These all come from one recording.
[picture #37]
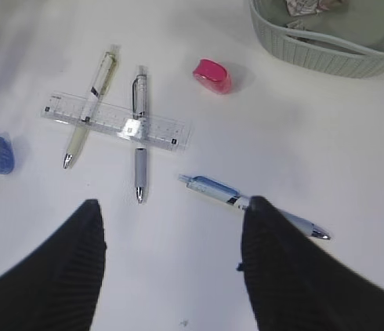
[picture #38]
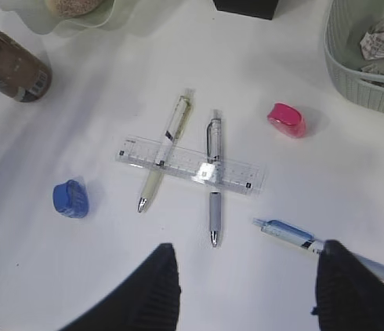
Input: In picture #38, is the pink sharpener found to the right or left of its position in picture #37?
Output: Right
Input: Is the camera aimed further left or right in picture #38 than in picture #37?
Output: Left
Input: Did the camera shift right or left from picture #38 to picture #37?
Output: Right
